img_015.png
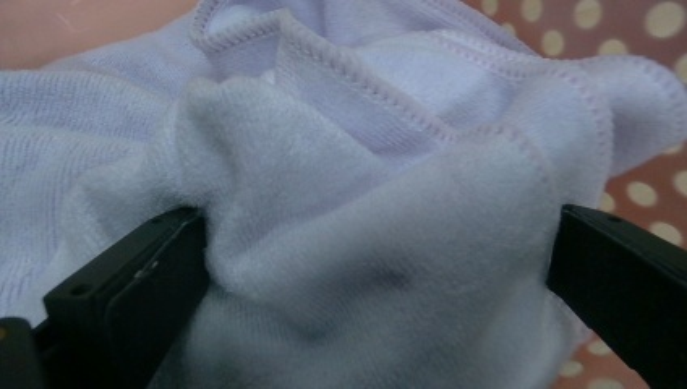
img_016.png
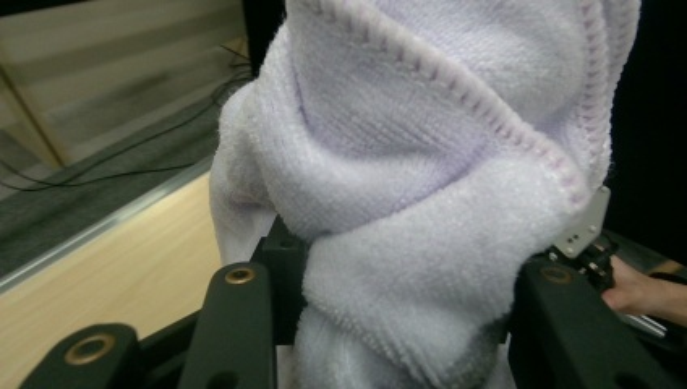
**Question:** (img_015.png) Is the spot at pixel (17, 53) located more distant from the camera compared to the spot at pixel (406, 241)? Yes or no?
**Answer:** Yes

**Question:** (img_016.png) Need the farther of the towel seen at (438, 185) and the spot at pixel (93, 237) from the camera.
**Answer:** The spot at pixel (93, 237), it's more distant.

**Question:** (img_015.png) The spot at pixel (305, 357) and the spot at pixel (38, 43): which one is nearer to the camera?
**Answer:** The spot at pixel (305, 357), by the look of it.

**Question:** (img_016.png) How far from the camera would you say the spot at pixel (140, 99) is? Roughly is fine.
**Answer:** 171 cm from the camera.

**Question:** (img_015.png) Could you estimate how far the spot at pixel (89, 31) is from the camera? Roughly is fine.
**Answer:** The spot at pixel (89, 31) sits about 16 cm away.

